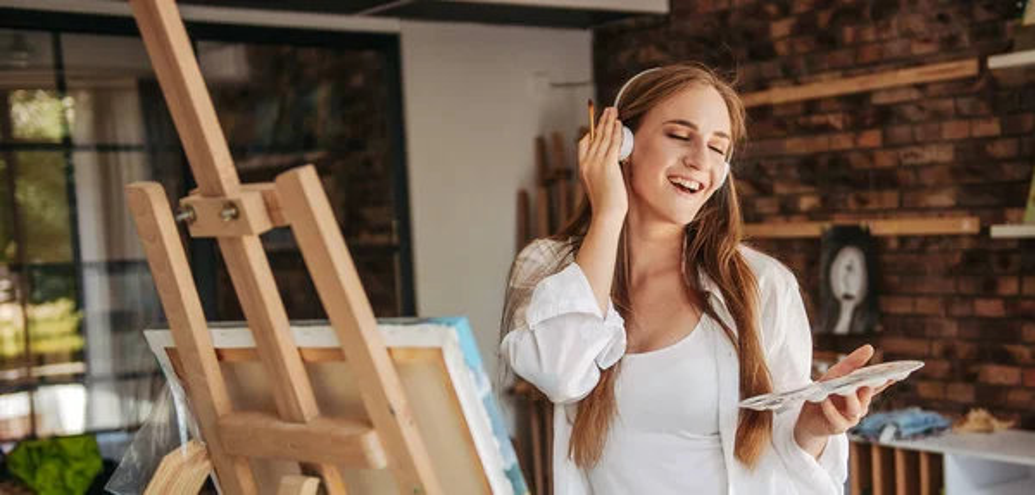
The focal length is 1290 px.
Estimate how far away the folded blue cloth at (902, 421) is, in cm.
397.1
